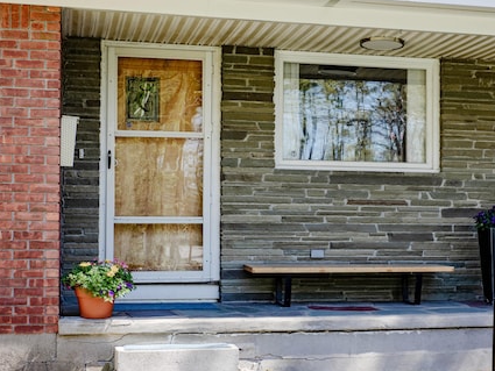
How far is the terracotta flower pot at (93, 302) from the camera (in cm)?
717.2
